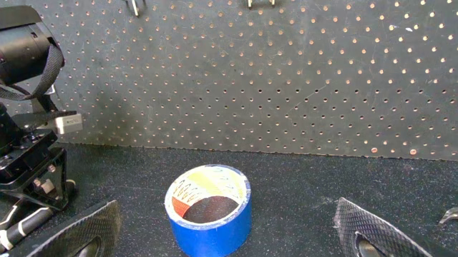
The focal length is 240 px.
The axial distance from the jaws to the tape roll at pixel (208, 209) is 0.135 m.
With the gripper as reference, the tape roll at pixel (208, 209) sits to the left.
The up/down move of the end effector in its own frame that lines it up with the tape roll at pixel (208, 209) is 0.149 m down.
